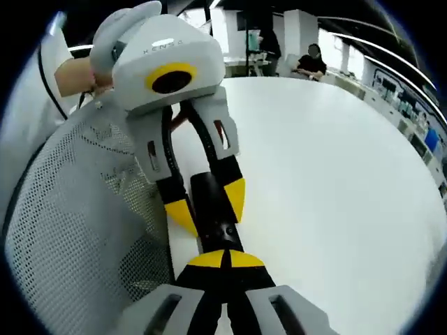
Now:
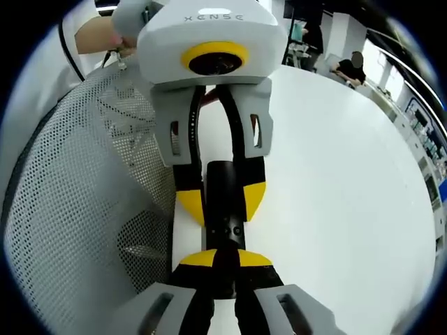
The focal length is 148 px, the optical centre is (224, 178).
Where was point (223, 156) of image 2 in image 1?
[202, 169]
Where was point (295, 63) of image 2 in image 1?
[258, 73]
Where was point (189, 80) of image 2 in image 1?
[156, 102]
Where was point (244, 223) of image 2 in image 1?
[236, 225]
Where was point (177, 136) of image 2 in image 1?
[155, 155]
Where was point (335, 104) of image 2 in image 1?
[300, 99]
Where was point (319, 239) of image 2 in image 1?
[315, 221]
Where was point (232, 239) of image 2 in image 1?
[227, 239]
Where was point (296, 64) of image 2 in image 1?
[258, 73]
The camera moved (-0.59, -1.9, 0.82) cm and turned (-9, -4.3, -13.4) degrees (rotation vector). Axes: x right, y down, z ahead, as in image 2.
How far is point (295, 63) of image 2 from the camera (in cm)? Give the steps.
Match in image 1: (258, 73)
Lens distortion: too large to triangulate
Estimated depth ≈ 139.1 cm
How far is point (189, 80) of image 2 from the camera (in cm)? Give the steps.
Match in image 1: (156, 102)
Lens distortion: too large to triangulate
Estimated depth ≈ 7.7 cm
